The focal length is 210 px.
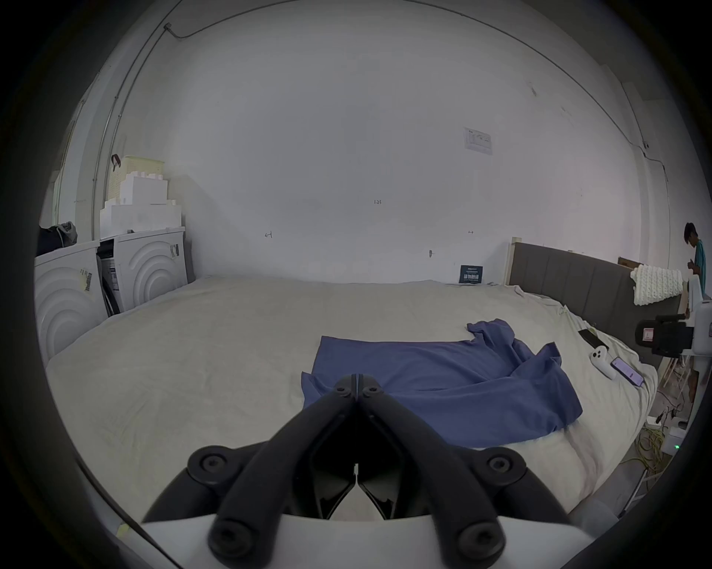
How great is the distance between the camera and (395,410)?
0.243ft

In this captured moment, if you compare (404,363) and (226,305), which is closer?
(404,363)

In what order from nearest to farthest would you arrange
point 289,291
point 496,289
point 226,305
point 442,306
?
point 226,305 → point 442,306 → point 289,291 → point 496,289

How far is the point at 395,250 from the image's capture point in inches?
47.59

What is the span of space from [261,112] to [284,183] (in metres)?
0.56

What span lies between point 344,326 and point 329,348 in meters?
0.14

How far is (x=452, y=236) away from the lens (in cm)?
119.1

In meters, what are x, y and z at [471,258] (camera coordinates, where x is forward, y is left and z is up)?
(1.227, -0.740, 0.173)

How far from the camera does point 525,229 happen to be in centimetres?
117.3

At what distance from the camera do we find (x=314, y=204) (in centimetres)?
113.2

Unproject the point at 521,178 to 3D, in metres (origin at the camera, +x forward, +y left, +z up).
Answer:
(1.073, -1.187, 0.766)

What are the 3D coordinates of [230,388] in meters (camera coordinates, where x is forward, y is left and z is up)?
(0.336, 0.251, -0.206)

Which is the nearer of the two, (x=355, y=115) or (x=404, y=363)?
(x=404, y=363)

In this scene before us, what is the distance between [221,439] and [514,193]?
1.81 m

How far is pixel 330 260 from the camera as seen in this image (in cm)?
121.7

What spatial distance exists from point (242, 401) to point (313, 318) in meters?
0.38

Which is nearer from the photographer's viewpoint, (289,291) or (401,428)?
(401,428)

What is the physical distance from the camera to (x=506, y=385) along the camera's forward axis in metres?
0.34

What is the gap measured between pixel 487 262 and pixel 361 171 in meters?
1.00

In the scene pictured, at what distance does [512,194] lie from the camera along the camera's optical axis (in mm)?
1110

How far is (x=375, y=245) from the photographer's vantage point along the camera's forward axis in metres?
1.20

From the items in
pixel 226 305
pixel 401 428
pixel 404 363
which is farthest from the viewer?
pixel 226 305

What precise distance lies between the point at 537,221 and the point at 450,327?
1.33 meters
